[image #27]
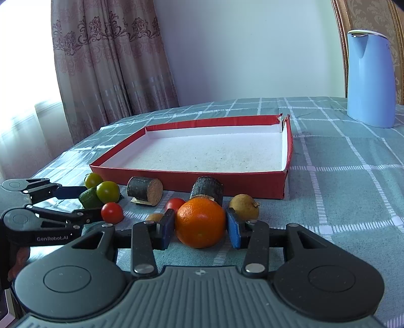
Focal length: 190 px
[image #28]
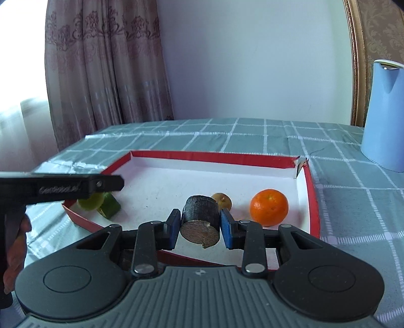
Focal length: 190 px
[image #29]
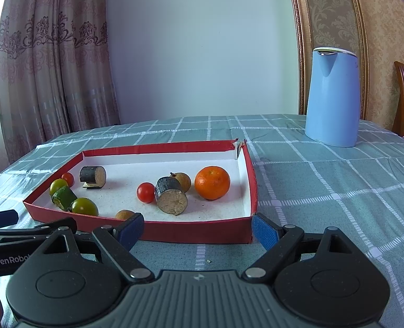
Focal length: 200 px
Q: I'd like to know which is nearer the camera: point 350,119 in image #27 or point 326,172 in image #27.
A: Point 326,172 in image #27.
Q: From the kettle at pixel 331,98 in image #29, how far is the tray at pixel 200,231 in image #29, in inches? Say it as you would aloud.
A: Sixteen inches.
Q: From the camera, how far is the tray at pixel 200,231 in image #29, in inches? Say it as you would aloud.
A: Seven inches.
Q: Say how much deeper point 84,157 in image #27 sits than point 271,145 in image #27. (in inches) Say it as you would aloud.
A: Seven inches.
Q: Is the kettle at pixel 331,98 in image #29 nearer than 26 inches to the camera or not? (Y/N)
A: Y.
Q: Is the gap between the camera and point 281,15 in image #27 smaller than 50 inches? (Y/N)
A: Y.
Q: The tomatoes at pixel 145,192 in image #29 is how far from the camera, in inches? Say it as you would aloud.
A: Nine inches.
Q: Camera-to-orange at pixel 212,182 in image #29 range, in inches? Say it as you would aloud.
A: Nine inches.
